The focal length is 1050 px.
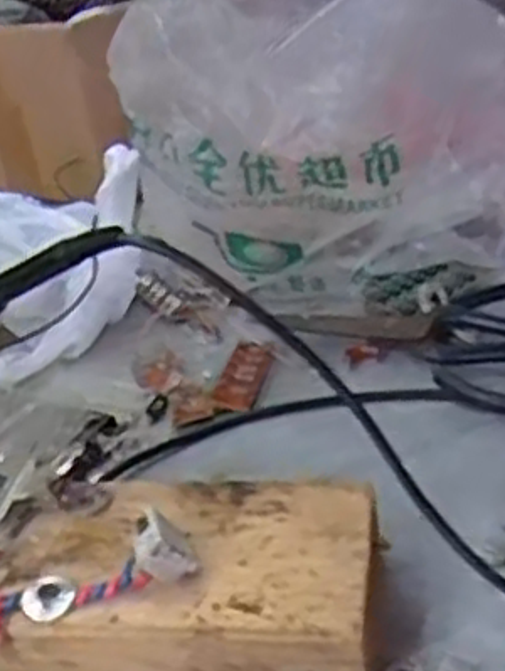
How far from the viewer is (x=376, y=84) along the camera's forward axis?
1.600ft

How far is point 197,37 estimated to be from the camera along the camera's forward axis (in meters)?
0.55

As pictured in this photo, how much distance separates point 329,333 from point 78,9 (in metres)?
0.35

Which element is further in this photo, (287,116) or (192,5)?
(192,5)

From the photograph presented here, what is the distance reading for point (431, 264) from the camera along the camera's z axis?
0.61 m

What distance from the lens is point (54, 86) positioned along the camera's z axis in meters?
0.74

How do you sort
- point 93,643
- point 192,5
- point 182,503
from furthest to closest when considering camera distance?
point 192,5 → point 182,503 → point 93,643

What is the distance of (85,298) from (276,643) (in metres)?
0.28

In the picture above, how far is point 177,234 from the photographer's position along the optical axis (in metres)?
0.59

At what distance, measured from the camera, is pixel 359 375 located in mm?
554

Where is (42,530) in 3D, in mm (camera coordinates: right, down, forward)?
(-83, 78, 419)

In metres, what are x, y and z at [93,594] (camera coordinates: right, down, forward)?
(-0.058, 0.094, 0.384)

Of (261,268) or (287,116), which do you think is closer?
(287,116)

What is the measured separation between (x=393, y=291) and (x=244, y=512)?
0.22 meters

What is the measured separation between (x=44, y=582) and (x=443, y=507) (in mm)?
174

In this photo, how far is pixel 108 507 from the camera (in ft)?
1.41

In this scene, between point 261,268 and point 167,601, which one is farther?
point 261,268

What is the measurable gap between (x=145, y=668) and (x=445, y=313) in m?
0.27

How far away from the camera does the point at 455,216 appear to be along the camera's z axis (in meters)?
0.59

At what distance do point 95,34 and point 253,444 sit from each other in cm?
34.6

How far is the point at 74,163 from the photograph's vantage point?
0.78 metres

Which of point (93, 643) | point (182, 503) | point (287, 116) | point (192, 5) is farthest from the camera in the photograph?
point (192, 5)

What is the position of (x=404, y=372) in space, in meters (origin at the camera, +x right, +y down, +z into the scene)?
(0.079, 0.019, 0.546)
